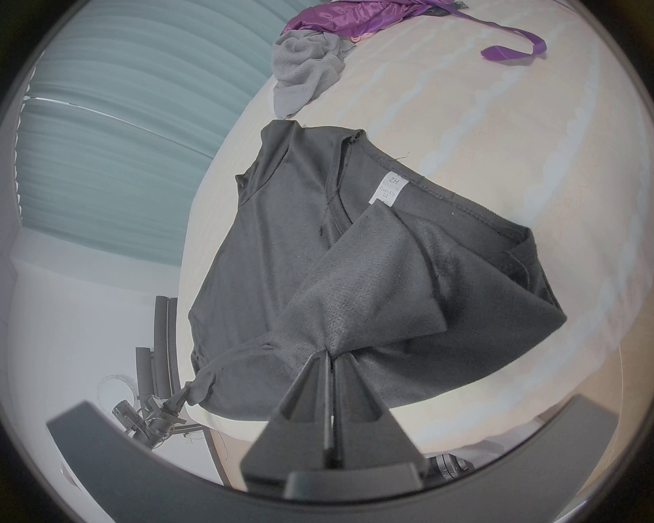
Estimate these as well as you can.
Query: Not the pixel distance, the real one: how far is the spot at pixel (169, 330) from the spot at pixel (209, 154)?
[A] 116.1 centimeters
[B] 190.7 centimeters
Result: [B] 190.7 centimeters
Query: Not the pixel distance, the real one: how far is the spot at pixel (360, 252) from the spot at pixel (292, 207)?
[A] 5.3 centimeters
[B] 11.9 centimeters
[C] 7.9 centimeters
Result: [B] 11.9 centimeters
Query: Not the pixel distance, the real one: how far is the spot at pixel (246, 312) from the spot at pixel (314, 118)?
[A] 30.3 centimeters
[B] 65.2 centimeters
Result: [A] 30.3 centimeters
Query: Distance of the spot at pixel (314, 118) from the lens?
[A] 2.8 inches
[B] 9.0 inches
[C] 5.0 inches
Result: [B] 9.0 inches
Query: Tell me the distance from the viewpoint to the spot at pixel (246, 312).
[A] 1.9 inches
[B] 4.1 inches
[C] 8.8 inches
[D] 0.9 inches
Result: [C] 8.8 inches
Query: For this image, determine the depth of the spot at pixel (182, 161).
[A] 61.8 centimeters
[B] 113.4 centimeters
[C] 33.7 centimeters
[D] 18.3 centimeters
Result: [B] 113.4 centimeters
